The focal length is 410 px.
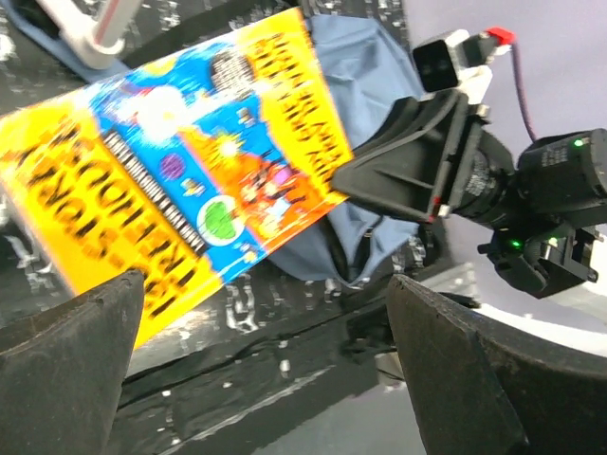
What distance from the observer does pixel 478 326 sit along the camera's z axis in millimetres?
96

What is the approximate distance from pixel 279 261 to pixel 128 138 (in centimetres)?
35.7

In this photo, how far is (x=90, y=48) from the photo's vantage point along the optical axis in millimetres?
380

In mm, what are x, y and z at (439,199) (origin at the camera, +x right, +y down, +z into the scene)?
(99, -20, 310)

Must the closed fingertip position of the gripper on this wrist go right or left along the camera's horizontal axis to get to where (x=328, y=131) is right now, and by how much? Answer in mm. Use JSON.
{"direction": "right", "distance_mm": 31}

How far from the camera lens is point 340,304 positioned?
0.640m

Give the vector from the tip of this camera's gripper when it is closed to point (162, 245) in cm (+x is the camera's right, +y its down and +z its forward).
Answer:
(-6.3, -0.9, 7.1)

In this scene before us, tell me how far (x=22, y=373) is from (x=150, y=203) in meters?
0.152

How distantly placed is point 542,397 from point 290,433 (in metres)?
0.540

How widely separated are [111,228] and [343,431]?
0.528 metres

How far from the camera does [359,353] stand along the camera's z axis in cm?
64.2

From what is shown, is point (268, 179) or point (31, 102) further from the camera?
point (31, 102)

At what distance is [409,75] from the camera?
2.214 feet

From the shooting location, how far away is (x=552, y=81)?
2.372 feet

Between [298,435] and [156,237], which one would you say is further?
[298,435]

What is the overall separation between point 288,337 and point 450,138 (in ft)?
1.186

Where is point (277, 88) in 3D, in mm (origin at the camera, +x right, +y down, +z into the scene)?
(-17, -86, 255)

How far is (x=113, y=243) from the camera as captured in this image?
206 mm

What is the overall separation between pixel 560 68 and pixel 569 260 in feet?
1.614

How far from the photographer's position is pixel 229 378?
497mm

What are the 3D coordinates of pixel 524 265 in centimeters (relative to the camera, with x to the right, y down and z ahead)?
(18.9, 3.3, 36.6)

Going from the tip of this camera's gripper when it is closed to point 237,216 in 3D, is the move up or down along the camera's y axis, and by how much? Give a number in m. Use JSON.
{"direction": "up", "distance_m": 0.026}

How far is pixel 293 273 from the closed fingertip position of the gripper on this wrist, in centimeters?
42.4

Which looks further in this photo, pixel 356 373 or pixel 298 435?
pixel 356 373

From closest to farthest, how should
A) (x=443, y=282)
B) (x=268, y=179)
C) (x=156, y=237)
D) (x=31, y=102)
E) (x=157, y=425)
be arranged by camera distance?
(x=156, y=237)
(x=268, y=179)
(x=31, y=102)
(x=157, y=425)
(x=443, y=282)

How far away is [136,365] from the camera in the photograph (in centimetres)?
41.9

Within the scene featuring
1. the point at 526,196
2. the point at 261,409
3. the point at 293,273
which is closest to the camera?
the point at 526,196
